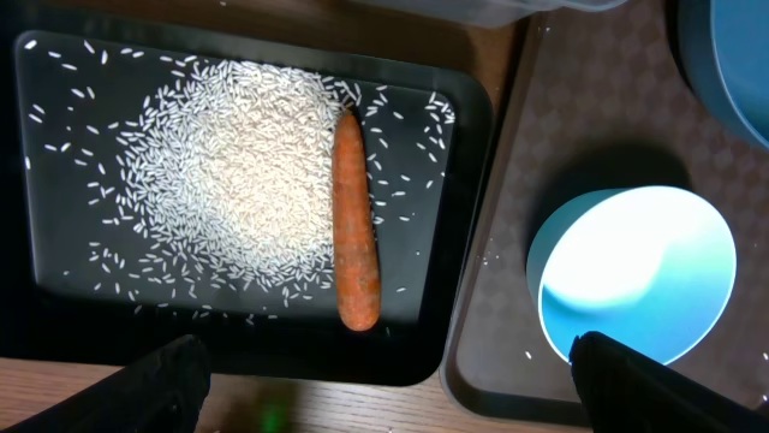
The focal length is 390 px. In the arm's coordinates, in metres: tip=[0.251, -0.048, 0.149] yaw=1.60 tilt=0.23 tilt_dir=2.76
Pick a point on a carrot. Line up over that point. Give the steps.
Carrot: at (356, 264)
Spot straight below the gripper: (363, 217)
Error right in the picture ≈ -0.005 m
Error up in the picture ≈ -0.027 m
Picture right, in the arm's axes = (cos(yaw), sin(yaw)) = (cos(1.60), sin(1.60)) = (-0.029, 1.000)
Picture up, in the arm's axes = (-sin(yaw), cos(yaw)) = (-1.000, -0.029)
Move = error right * picture right + error up * picture up = -0.005 * (-0.029, 1.000) + (-0.027) * (-1.000, -0.029) = (0.027, -0.004) m
Target = tip + move = (0.251, -0.048) + (0.027, -0.004) = (0.278, -0.052) m
Distance to move = sqrt(0.027^2 + (-0.004)^2) = 0.027 m
Lined up to begin with (within 0.02 m)? 0.027 >= 0.02, so no
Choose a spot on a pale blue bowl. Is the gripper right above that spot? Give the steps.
Pale blue bowl: at (639, 241)
Spot straight below the gripper: (363, 217)
Error right in the picture ≈ 0.187 m
Error up in the picture ≈ -0.021 m
Picture right, in the arm's axes = (cos(yaw), sin(yaw)) = (cos(1.60), sin(1.60)) = (-0.029, 1.000)
Picture up, in the arm's axes = (-sin(yaw), cos(yaw)) = (-1.000, -0.029)
Move = error right * picture right + error up * picture up = 0.187 * (-0.029, 1.000) + (-0.021) * (-1.000, -0.029) = (0.016, 0.188) m
Target = tip + move = (0.251, -0.048) + (0.016, 0.188) = (0.267, 0.140) m
Distance to move = sqrt(0.016^2 + 0.188^2) = 0.189 m
Lined up (within 0.02 m)? 0.189 >= 0.02, so no
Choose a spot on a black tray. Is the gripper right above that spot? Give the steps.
Black tray: at (60, 326)
Spot straight below the gripper: (363, 217)
Error right in the picture ≈ -0.190 m
Error up in the picture ≈ -0.072 m
Picture right, in the arm's axes = (cos(yaw), sin(yaw)) = (cos(1.60), sin(1.60)) = (-0.029, 1.000)
Picture up, in the arm's axes = (-sin(yaw), cos(yaw)) = (-1.000, -0.029)
Move = error right * picture right + error up * picture up = -0.190 * (-0.029, 1.000) + (-0.072) * (-1.000, -0.029) = (0.078, -0.188) m
Target = tip + move = (0.251, -0.048) + (0.078, -0.188) = (0.329, -0.236) m
Distance to move = sqrt(0.078^2 + (-0.188)^2) = 0.204 m
Lined up (within 0.02 m)? 0.204 >= 0.02, so no
